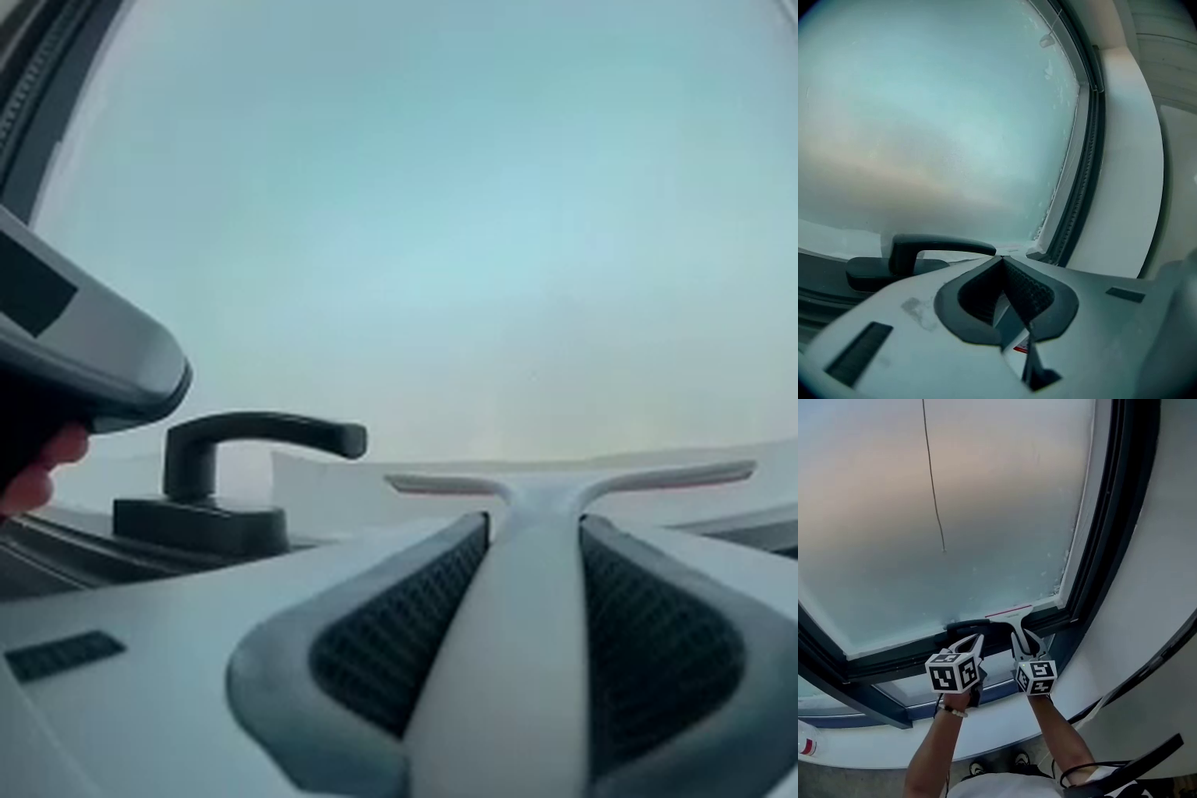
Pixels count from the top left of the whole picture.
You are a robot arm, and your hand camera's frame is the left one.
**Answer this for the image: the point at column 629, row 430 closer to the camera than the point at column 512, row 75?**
Yes.

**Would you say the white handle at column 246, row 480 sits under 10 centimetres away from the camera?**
No.

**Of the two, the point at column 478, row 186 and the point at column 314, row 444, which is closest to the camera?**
The point at column 314, row 444.

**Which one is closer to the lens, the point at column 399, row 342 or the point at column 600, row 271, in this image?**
The point at column 600, row 271.

